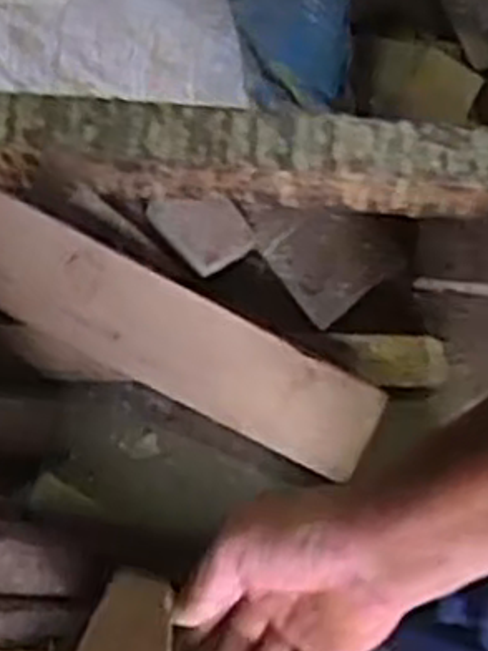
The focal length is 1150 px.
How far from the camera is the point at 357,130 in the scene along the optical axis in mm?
824

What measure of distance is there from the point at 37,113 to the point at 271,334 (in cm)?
59.0

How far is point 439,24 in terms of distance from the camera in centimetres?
147.8

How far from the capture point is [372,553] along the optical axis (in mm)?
566

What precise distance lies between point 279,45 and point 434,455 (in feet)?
2.86

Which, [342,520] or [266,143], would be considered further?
[266,143]

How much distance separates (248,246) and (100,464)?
1.032 ft

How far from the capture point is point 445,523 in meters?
0.55

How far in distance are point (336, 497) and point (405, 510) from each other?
0.04 meters

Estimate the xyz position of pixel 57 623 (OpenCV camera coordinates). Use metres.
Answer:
(-0.202, 0.317, 1.320)

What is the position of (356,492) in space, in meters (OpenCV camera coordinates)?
(0.054, 0.078, 0.569)

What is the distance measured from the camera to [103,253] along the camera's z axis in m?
1.37

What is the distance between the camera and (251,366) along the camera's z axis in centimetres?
137.9

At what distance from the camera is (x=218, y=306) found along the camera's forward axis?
1.39m

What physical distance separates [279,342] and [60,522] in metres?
0.33

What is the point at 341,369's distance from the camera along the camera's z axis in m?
1.37

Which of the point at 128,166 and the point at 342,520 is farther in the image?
the point at 128,166

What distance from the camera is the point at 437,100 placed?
146.6cm

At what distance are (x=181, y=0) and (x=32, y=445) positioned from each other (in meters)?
0.55

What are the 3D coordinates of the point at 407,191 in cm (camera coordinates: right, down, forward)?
(12.1, -9.8, 84.3)
